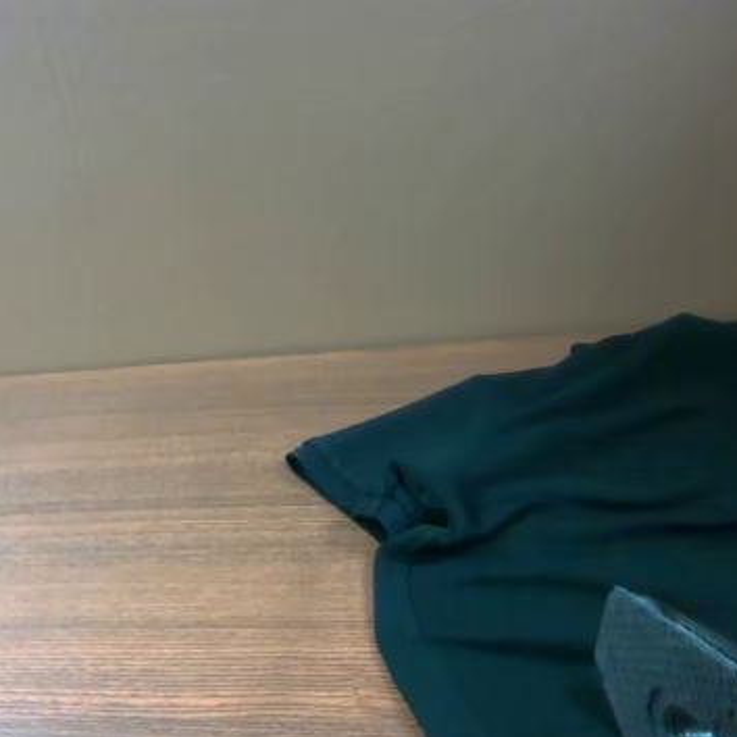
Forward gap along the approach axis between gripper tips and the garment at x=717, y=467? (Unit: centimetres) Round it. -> About 27cm along the axis.
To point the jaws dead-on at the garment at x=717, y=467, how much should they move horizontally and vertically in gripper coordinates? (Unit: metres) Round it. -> Move the gripper 0.25m right and 0.15m down.
